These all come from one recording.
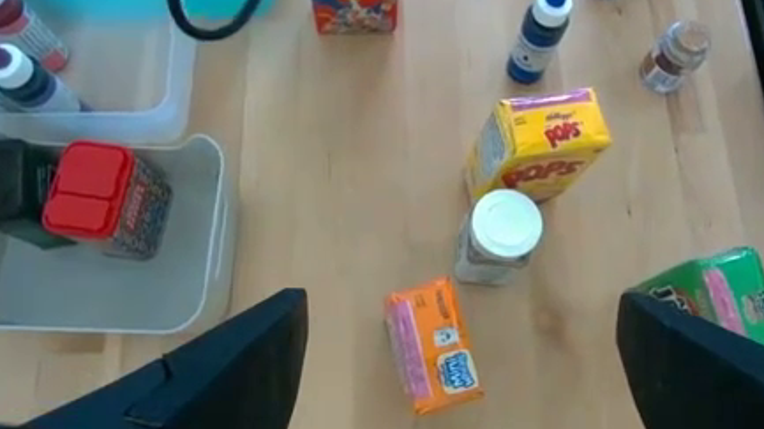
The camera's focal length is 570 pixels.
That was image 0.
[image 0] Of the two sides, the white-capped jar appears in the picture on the right.
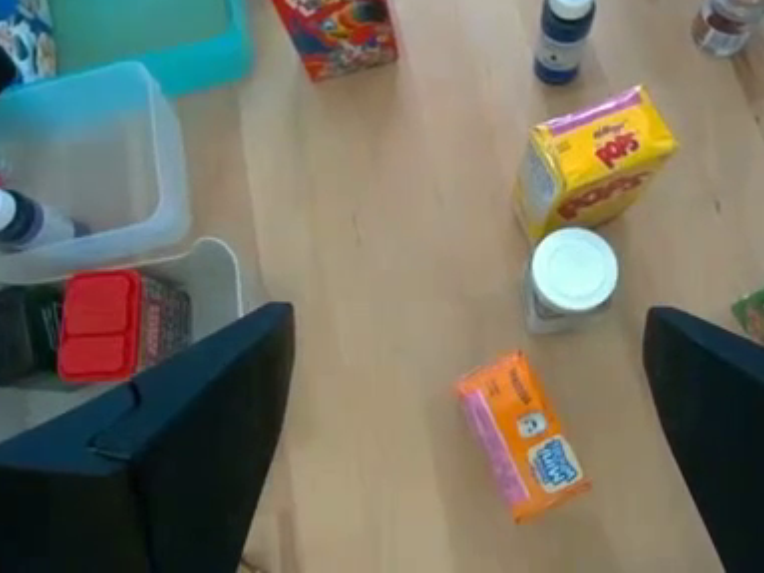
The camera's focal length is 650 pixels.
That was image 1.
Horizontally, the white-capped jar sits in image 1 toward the right.
